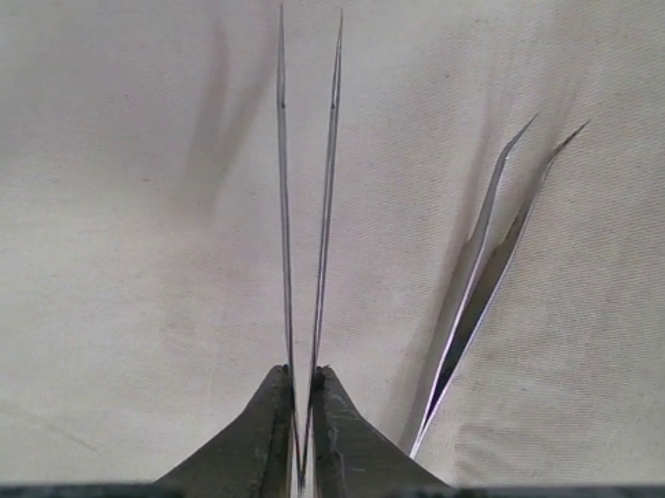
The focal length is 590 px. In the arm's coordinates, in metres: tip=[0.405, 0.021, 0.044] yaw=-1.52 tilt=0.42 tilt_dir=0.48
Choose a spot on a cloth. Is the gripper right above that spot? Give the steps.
Cloth: pixel (4, 255)
Spot straight below the gripper: (320, 323)
Offset right in the image ≈ -0.098 m
Offset up in the image ≈ 0.015 m
Image right, in the arm's axes = (cos(yaw), sin(yaw)) = (cos(-1.52), sin(-1.52)) = (0.051, -0.999)
Image up, in the arm's axes = (-sin(yaw), cos(yaw)) = (0.999, 0.051)
Move = offset right × image right + offset up × image up = -0.098 × (0.051, -0.999) + 0.015 × (0.999, 0.051) = (0.010, 0.099) m
Goal = tip + move = (0.405, 0.021) + (0.010, 0.099) = (0.415, 0.120) m
Length of the move = √(0.010² + 0.099²) = 0.100 m
Lined up (within 0.02 m)? 0.100 ≥ 0.02, so no
